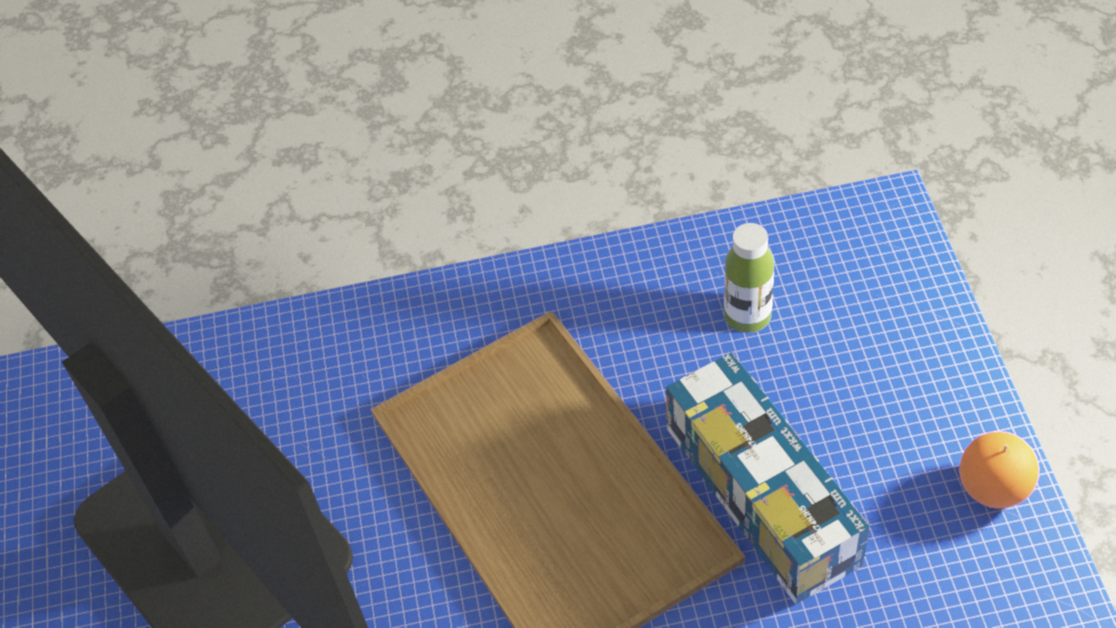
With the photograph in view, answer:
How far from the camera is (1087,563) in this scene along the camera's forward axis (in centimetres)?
130.0

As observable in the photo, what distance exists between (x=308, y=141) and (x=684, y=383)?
1343 millimetres

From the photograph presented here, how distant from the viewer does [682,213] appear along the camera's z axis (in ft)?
7.867

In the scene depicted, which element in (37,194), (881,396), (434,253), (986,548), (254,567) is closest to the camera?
(37,194)

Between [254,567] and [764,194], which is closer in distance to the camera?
[254,567]

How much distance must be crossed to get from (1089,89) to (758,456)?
4.718 feet

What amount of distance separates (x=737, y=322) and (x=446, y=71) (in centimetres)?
128.0

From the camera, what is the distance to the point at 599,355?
145.9 centimetres

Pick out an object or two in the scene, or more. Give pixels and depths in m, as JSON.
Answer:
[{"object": "box", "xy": [766, 477], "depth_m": 1.290}, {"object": "tray", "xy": [555, 486], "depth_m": 1.378}]

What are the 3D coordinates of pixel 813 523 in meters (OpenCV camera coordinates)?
(0.205, 0.168, 1.262)

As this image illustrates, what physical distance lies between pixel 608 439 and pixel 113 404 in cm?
45.5

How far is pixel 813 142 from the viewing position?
8.075 feet

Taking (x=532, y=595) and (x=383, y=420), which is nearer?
(x=532, y=595)

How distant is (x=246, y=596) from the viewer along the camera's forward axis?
133.0 centimetres

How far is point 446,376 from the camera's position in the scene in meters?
1.449

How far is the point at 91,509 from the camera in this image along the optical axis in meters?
1.392

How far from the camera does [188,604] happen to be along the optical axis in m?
1.329

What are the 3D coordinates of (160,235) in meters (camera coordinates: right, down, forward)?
(-0.618, -0.121, 2.451)
